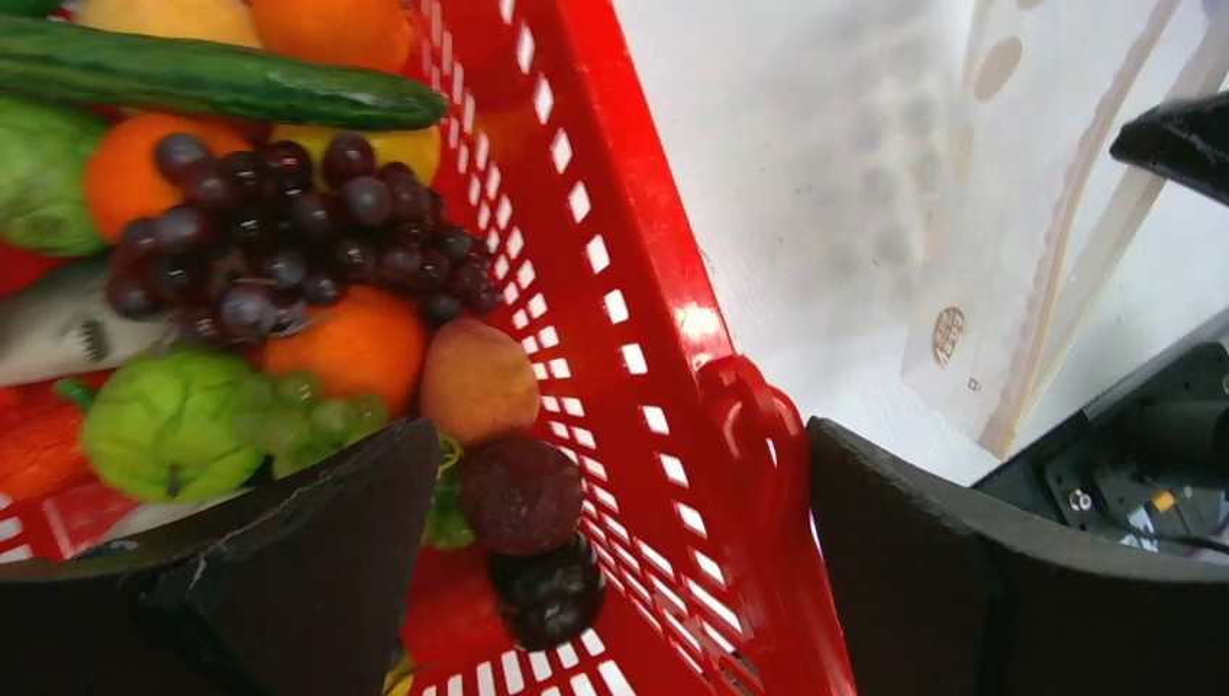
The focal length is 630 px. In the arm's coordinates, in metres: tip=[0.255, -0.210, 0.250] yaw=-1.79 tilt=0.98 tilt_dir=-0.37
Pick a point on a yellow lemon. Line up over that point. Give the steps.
Yellow lemon: pixel (403, 145)
Where the gripper would land: (532, 424)
Gap right in the picture ≈ -0.068 m
Gap up in the picture ≈ 0.132 m
Picture right, in the arm's axes = (cos(yaw), sin(yaw)) = (cos(-1.79), sin(-1.79)) = (-0.217, -0.976)
Picture up, in the arm's axes = (-sin(yaw), cos(yaw)) = (0.976, -0.217)
Move = gap right * picture right + gap up * picture up = -0.068 * (-0.217, -0.976) + 0.132 * (0.976, -0.217) = (0.144, 0.038) m
Goal = tip + move = (0.255, -0.210) + (0.144, 0.038) = (0.399, -0.172) m
Length of the move = sqrt(0.144^2 + 0.038^2) = 0.149 m
Lined up before moving (within 0.02 m)? 0.149 >= 0.02, so no
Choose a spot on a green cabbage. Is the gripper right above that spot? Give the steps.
Green cabbage: pixel (48, 131)
Where the gripper would land: (532, 424)
Gap right in the picture ≈ -0.211 m
Gap up in the picture ≈ 0.125 m
Picture right, in the arm's axes = (cos(yaw), sin(yaw)) = (cos(-1.79), sin(-1.79)) = (-0.217, -0.976)
Picture up, in the arm's axes = (-sin(yaw), cos(yaw)) = (0.976, -0.217)
Move = gap right * picture right + gap up * picture up = -0.211 * (-0.217, -0.976) + 0.125 * (0.976, -0.217) = (0.168, 0.179) m
Goal = tip + move = (0.255, -0.210) + (0.168, 0.179) = (0.423, -0.031) m
Length of the move = sqrt(0.168^2 + 0.179^2) = 0.245 m
Lined up (within 0.02 m)? 0.245 >= 0.02, so no
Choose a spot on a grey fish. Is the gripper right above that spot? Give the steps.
Grey fish: pixel (65, 337)
Where the gripper would land: (532, 424)
Gap right in the picture ≈ -0.212 m
Gap up in the picture ≈ 0.040 m
Picture right, in the arm's axes = (cos(yaw), sin(yaw)) = (cos(-1.79), sin(-1.79)) = (-0.217, -0.976)
Picture up, in the arm's axes = (-sin(yaw), cos(yaw)) = (0.976, -0.217)
Move = gap right * picture right + gap up * picture up = -0.212 * (-0.217, -0.976) + 0.040 * (0.976, -0.217) = (0.085, 0.198) m
Goal = tip + move = (0.255, -0.210) + (0.085, 0.198) = (0.340, -0.012) m
Length of the move = sqrt(0.085^2 + 0.198^2) = 0.215 m
Lined up (within 0.02 m)? 0.215 >= 0.02, so no
